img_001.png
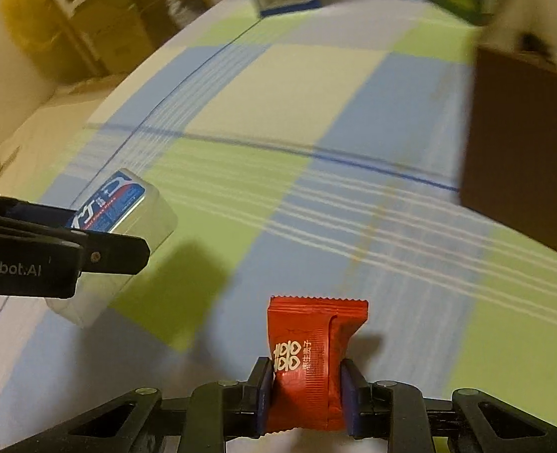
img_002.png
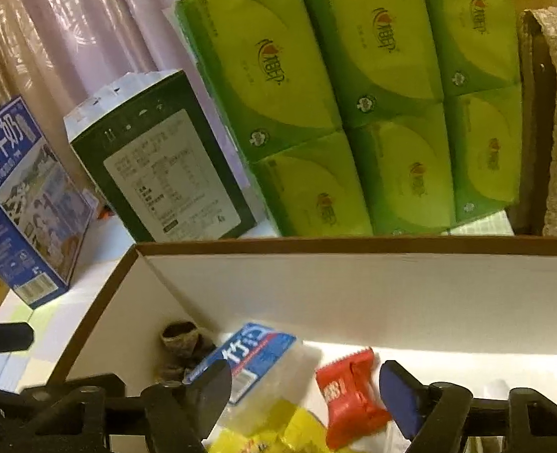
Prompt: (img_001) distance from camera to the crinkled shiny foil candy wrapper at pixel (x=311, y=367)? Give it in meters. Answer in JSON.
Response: {"result_m": 0.128}

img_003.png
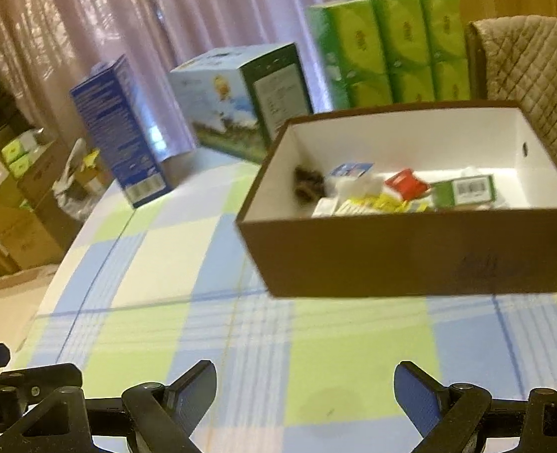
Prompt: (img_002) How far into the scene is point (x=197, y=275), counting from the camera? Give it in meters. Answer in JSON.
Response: {"result_m": 0.277}

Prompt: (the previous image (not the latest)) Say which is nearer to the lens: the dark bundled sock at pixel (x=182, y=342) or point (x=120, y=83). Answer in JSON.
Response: {"result": "dark bundled sock at pixel (x=182, y=342)"}

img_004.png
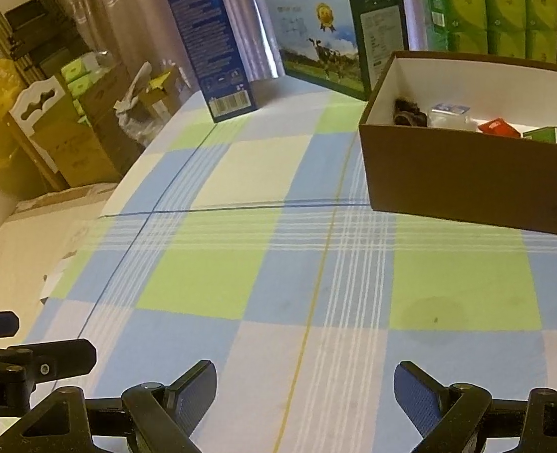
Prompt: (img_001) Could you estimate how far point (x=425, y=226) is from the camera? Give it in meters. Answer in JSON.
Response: {"result_m": 0.227}

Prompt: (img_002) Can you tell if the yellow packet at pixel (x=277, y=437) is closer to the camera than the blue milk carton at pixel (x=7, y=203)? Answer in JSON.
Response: {"result": true}

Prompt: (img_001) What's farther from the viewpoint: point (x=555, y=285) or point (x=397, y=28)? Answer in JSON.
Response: {"result": "point (x=397, y=28)"}

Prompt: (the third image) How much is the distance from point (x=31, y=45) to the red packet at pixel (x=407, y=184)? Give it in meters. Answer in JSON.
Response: {"result_m": 1.919}

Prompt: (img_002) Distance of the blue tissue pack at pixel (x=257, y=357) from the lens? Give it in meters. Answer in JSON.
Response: {"result_m": 0.253}

